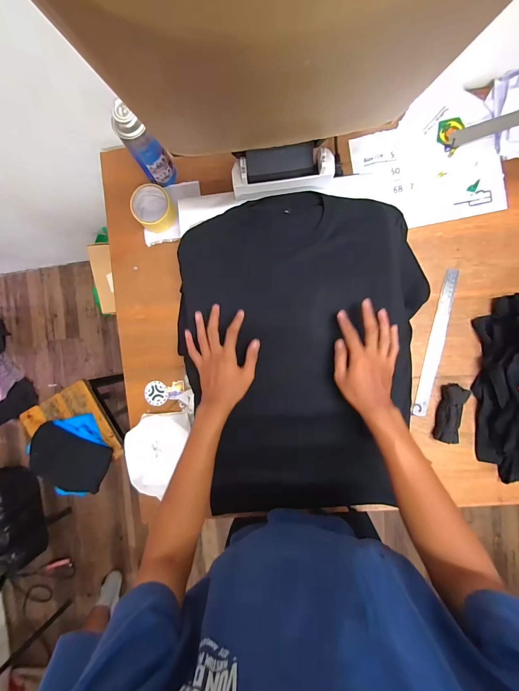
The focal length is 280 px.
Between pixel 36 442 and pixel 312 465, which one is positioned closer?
pixel 312 465

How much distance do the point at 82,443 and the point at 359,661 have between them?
0.967m

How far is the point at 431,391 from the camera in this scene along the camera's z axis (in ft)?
2.126

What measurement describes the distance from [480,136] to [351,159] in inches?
9.78

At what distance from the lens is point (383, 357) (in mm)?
490

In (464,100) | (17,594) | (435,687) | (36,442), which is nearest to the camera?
(435,687)

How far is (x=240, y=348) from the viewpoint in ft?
1.816

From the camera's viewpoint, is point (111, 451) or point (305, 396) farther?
point (111, 451)

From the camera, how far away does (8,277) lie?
5.028ft

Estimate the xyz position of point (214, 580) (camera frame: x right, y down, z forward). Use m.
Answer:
(-0.061, 0.317, 0.357)

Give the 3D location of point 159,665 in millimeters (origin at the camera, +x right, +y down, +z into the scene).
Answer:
(-89, 284, 229)

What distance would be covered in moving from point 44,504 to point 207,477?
1.613 m

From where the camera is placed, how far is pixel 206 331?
515mm

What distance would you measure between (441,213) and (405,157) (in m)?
0.143

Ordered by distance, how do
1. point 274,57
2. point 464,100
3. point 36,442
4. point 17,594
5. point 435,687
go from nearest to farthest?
point 435,687
point 274,57
point 464,100
point 36,442
point 17,594

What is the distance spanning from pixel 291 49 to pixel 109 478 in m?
1.785

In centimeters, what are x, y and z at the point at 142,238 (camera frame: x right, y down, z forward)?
(-27.6, -24.5, 66.3)

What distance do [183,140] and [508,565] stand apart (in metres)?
2.231

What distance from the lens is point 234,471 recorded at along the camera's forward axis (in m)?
0.705

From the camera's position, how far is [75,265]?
1506 millimetres

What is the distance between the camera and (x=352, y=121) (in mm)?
475

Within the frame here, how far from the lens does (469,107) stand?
62.8 cm

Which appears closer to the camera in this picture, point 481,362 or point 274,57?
point 274,57
